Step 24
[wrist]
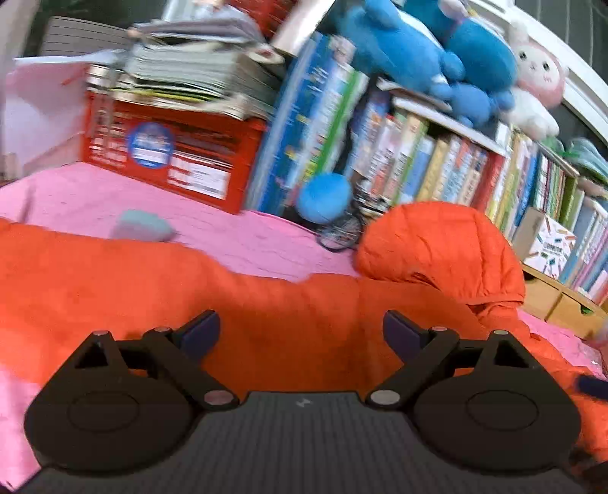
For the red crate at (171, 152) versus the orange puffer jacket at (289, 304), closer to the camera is the orange puffer jacket.
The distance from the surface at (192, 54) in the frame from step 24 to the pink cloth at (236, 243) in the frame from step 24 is 26.4 centimeters.
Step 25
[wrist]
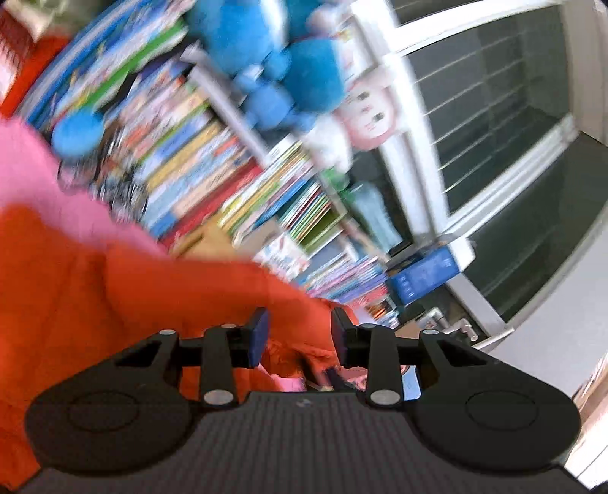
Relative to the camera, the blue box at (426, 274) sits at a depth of 75.3 centimeters.
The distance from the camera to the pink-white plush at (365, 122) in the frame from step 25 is 51.2 centimeters.
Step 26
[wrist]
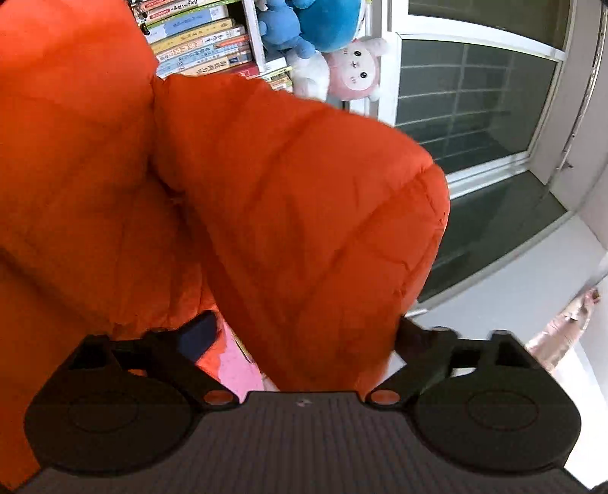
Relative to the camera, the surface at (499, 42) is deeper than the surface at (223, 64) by 22.6 centimeters.
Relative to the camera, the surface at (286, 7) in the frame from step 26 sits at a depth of 34.2 centimeters.
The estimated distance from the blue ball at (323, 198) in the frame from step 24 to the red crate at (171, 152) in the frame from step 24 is 24.3 centimeters.
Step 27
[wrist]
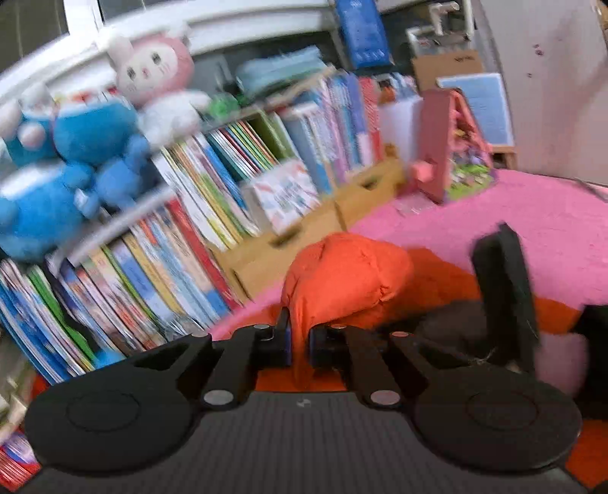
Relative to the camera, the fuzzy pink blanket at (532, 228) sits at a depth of 36.3 centimeters.
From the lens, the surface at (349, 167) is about 60.2 centimeters away.
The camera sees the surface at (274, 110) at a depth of 50.6 centimeters.
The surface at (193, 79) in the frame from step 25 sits 32.2 centimeters from the camera.
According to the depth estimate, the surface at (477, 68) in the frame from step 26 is 81.5 centimeters from the camera.
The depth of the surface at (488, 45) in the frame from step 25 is 65.9 centimeters.
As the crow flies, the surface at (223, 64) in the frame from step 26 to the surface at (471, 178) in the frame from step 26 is 123.3 centimeters.
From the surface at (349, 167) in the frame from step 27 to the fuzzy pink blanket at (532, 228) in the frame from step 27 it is 39.9 centimeters.
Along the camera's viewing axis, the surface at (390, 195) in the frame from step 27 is 62.4 centimeters out.
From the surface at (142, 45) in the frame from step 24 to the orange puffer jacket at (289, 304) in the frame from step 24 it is 44.3 centimeters.
